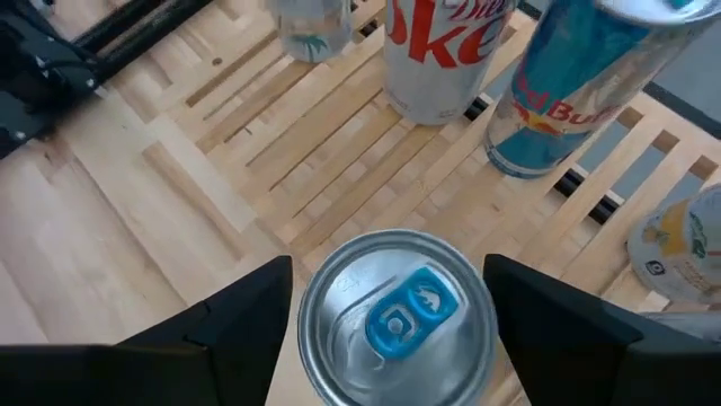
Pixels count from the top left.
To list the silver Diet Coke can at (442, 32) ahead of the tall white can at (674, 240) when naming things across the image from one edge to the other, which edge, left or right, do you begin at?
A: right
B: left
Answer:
B
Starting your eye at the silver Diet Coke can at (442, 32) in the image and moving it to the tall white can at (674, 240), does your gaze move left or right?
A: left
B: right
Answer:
B
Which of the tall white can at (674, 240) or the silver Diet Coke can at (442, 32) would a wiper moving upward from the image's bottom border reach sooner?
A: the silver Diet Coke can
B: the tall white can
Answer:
B
